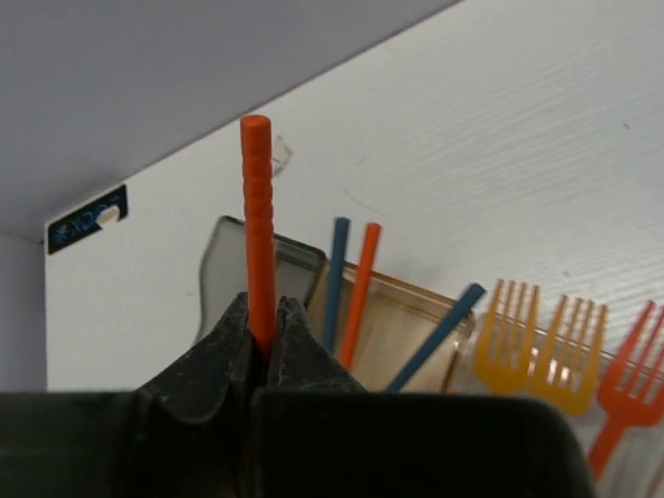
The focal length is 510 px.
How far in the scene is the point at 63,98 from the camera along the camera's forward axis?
1.148 feet

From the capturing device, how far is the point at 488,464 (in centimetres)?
3.2

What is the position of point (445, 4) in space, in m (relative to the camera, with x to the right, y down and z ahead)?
(0.076, -0.165, 0.351)

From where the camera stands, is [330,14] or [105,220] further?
[105,220]

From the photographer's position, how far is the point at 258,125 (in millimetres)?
90

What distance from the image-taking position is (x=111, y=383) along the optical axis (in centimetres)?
40.0

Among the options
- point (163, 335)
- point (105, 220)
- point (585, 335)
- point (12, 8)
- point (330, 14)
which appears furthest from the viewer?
point (105, 220)

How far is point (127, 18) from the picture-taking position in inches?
12.00

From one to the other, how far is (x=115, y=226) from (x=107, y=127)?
0.312 ft

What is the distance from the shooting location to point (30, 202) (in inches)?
17.80

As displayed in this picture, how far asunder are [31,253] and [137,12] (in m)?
0.323

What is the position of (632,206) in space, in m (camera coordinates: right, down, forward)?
(0.154, -0.022, 0.276)

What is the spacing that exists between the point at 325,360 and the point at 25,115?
362mm

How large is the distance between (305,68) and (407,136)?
0.322ft

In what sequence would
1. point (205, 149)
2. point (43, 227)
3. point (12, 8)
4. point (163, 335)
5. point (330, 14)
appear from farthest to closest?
point (43, 227) → point (205, 149) → point (163, 335) → point (330, 14) → point (12, 8)

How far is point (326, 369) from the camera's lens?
9.1 centimetres

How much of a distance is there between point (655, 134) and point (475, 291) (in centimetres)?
14.2

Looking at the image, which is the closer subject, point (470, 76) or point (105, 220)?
point (470, 76)

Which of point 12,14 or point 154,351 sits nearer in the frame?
point 12,14

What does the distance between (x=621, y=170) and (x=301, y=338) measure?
0.800ft

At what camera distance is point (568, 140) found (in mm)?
298

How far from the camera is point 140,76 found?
34.8cm

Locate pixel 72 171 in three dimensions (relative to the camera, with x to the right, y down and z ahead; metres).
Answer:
(-0.225, -0.067, 0.425)
